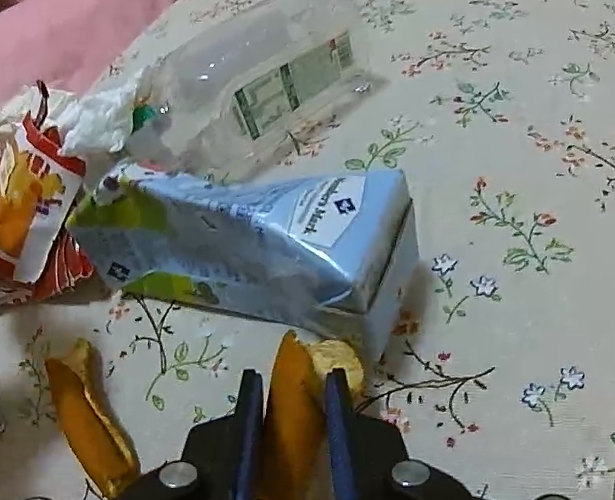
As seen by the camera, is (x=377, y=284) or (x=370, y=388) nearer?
(x=377, y=284)

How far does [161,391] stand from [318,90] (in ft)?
0.522

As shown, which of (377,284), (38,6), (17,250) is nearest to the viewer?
(377,284)

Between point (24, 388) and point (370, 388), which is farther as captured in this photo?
point (24, 388)

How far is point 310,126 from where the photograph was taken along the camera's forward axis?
0.791ft

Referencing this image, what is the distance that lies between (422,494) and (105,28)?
462 millimetres

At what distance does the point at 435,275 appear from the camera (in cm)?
16.8

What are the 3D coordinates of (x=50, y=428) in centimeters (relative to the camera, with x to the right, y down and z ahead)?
(-10.6, 7.3, 16.4)

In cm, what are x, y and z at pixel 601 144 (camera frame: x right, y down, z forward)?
(13.8, -5.1, 18.6)

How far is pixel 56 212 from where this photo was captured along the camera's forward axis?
19.1cm

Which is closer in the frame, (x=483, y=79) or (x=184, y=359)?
(x=184, y=359)

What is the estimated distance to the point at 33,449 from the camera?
0.522ft

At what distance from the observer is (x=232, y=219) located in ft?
0.430

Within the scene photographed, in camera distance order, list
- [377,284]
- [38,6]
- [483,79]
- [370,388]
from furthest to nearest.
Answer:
[38,6] > [483,79] > [370,388] > [377,284]

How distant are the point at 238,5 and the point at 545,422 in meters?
0.378

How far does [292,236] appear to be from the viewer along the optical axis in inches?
4.76

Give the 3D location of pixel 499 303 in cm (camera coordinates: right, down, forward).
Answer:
(6.7, 1.8, 15.5)

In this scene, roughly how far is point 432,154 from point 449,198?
0.028 m

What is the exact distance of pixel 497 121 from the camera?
20.9cm

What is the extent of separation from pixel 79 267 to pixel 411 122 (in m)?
0.171

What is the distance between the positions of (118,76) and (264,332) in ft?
0.902

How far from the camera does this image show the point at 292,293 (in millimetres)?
133

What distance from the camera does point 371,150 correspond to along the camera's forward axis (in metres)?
0.218
